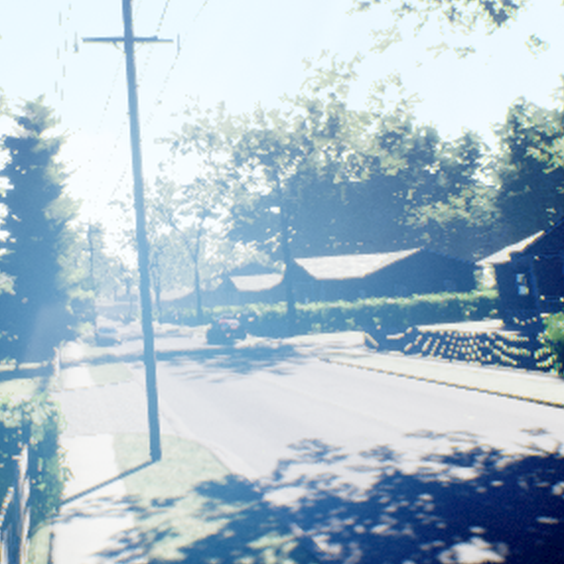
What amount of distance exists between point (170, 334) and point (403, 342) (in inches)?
1527

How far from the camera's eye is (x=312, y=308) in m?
54.1

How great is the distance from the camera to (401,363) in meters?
27.5

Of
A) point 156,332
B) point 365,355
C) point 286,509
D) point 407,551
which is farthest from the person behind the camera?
point 156,332

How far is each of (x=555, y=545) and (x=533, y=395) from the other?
34.5 feet

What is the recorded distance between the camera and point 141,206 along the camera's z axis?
12818 millimetres

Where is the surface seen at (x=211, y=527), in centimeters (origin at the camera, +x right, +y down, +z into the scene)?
(-105, 326, 902)

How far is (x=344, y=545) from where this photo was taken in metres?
8.72

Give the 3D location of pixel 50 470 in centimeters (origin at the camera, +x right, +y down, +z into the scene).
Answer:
(-349, 276, 929)

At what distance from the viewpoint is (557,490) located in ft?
35.5

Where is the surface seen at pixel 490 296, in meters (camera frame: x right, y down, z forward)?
(17.10, 0.74, 59.65)

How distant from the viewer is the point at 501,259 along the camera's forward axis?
49.0 m

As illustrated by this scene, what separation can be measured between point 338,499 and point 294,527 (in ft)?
5.44

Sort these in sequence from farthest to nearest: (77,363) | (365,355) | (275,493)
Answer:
(77,363)
(365,355)
(275,493)

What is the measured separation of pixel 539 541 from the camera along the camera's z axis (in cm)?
880

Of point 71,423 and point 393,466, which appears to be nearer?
point 393,466

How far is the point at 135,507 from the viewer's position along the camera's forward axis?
32.4 ft

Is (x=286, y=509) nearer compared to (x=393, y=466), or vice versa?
(x=286, y=509)

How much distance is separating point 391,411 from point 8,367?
89.5 ft

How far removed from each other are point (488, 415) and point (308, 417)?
165 inches

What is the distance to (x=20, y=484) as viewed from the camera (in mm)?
7595

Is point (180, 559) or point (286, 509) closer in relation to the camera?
point (180, 559)

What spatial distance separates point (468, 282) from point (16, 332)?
4494 centimetres
